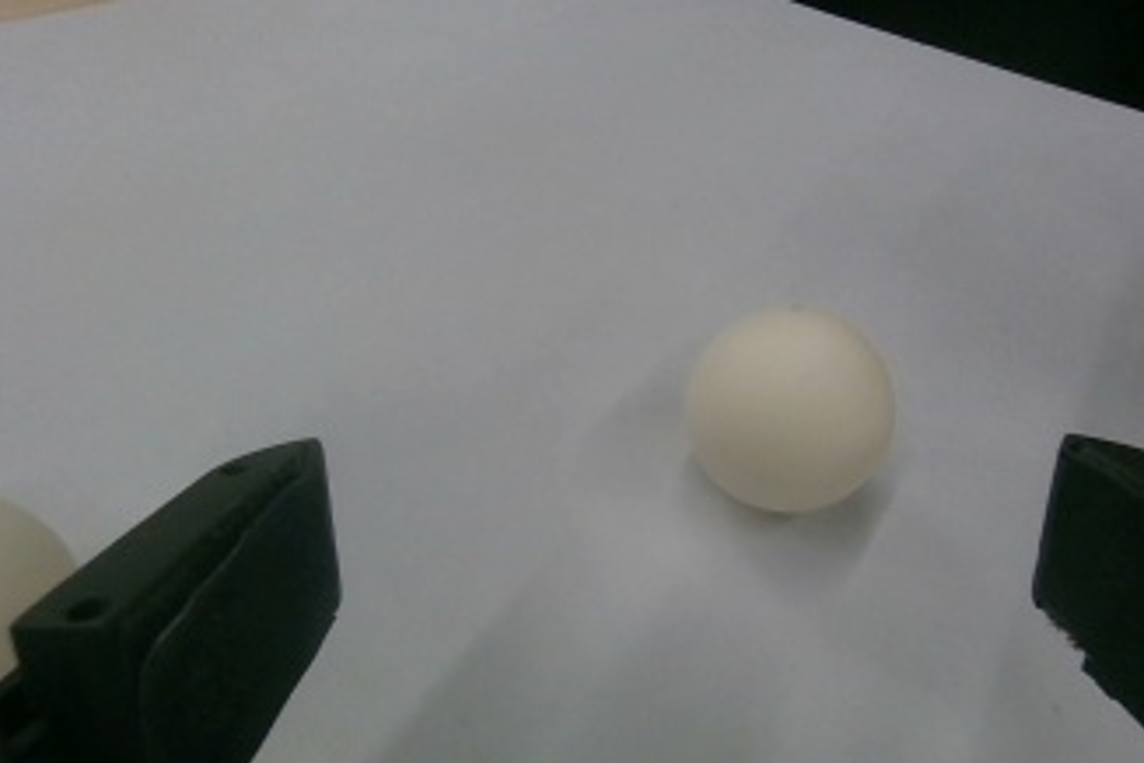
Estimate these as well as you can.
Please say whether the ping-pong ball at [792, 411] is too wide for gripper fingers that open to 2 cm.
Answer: Yes
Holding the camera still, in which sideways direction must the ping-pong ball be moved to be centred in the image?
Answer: Left
